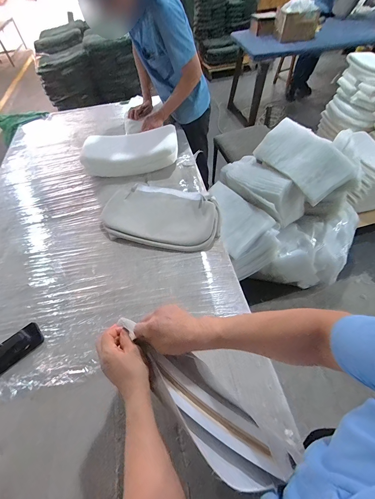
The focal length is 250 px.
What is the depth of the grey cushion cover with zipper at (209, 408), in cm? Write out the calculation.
Edge pixels: (143, 342), (257, 492)
Physical size ≈ 33.5 cm
Size in the image = √((257 − 143)² + (492 − 342)²) = 188 px
Distance from the camera = focal length × physical size ÷ size in the image = 250 × 33.5 ÷ 188 = 44.5 cm
